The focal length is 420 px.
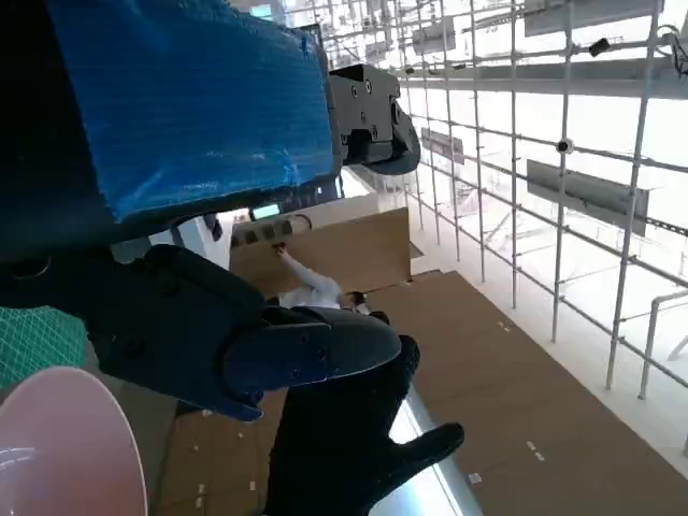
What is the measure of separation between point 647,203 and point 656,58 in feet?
2.796

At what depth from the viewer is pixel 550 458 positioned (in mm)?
2203

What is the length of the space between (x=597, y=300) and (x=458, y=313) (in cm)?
101.6

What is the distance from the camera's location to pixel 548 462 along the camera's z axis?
7.170ft

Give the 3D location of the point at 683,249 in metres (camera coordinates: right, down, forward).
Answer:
(2.045, -0.065, 2.506)

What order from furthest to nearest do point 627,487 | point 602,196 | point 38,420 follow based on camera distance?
point 602,196
point 627,487
point 38,420

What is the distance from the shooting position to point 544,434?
7.640 ft

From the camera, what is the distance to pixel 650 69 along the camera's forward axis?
2206 millimetres

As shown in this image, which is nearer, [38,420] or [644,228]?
[38,420]

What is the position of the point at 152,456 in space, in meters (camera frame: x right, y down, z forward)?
(-1.035, 1.063, 2.270)

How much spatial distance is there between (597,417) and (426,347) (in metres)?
1.137

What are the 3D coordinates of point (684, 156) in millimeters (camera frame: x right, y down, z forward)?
(1891, -577, 2310)

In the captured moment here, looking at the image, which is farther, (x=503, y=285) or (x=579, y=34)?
(x=503, y=285)

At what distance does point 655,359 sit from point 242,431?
105.26 inches

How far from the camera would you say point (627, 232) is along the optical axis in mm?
2733

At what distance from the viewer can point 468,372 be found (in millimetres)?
2823

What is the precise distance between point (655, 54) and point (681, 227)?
992 mm

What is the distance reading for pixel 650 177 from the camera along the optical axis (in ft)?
8.311

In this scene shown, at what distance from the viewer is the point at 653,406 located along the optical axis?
8.324ft

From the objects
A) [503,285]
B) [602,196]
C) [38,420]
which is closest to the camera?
[38,420]

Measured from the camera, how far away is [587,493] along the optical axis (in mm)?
2024

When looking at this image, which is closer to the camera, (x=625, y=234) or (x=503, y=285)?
(x=625, y=234)

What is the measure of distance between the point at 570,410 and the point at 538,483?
564 mm
